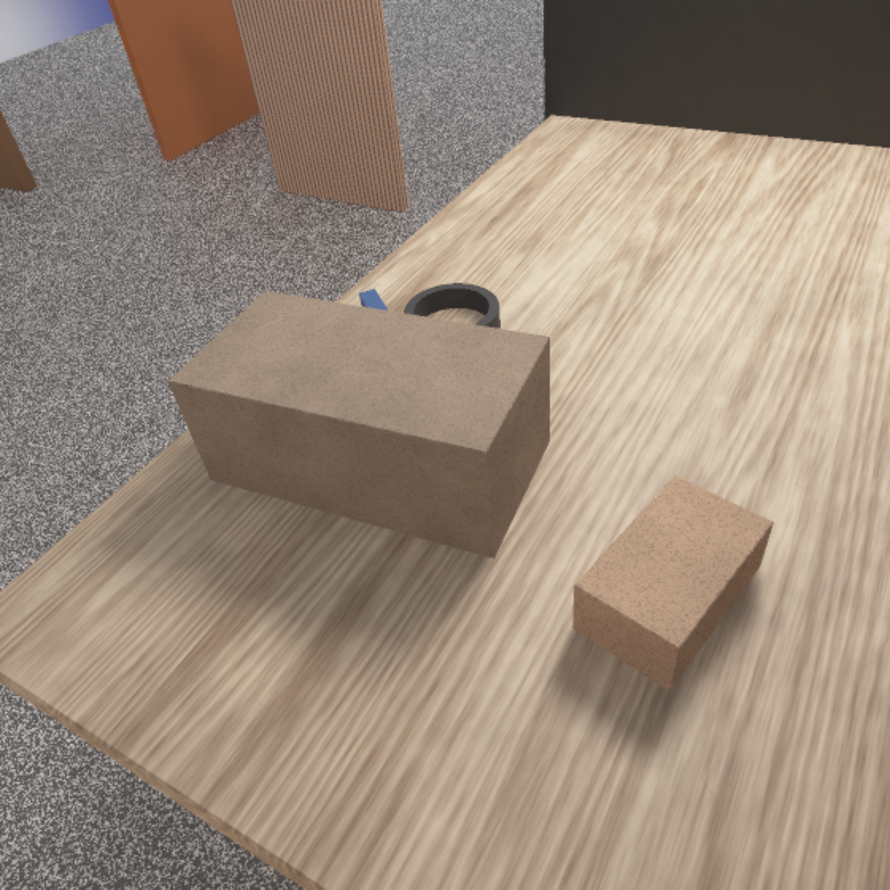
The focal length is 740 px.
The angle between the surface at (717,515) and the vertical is 90 deg.
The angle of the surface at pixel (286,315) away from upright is 90 deg.
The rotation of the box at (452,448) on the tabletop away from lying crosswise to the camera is 23 deg.
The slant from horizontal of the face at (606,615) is 89 deg.
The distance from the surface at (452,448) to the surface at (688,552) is 0.162 m.
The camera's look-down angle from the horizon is 42 deg.
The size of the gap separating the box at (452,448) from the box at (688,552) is 0.077 m.
